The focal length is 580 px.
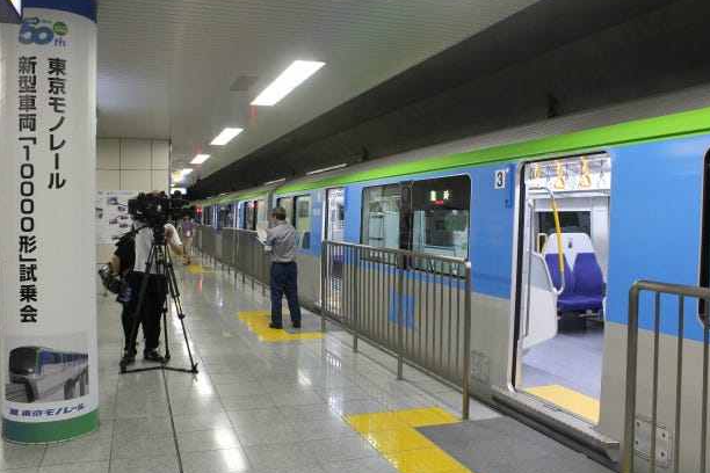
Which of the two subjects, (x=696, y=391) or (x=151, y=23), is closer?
(x=696, y=391)

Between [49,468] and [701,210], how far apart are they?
3887 mm

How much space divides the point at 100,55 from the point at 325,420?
3956 millimetres

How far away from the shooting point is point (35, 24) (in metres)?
3.60

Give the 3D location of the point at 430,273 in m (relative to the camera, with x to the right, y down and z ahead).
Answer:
(0.70, 0.33, 5.32)

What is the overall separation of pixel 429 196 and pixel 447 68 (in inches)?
109

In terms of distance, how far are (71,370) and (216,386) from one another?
57.4 inches

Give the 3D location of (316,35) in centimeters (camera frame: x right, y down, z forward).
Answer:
(-33, -172, 494)

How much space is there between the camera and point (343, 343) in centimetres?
672

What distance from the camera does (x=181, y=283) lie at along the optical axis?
12.3 metres

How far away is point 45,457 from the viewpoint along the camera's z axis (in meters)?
3.47

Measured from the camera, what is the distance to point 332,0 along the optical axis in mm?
4166

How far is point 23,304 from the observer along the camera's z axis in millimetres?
3616

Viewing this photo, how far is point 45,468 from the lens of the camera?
3.32 metres

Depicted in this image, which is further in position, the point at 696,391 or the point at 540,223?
the point at 540,223

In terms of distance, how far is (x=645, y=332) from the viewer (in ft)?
10.9

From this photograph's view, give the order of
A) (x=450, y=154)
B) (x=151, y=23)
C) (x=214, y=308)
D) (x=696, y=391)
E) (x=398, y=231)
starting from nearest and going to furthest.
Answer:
(x=696, y=391)
(x=151, y=23)
(x=450, y=154)
(x=398, y=231)
(x=214, y=308)

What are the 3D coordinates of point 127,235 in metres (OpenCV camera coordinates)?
(-2.10, -0.01, 5.32)

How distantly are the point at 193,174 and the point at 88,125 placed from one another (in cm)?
1815

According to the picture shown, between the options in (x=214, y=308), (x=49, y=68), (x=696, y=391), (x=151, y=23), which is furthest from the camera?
(x=214, y=308)

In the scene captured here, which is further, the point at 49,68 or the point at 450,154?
the point at 450,154

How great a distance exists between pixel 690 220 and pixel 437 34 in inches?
106

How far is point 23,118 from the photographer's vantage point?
11.7ft
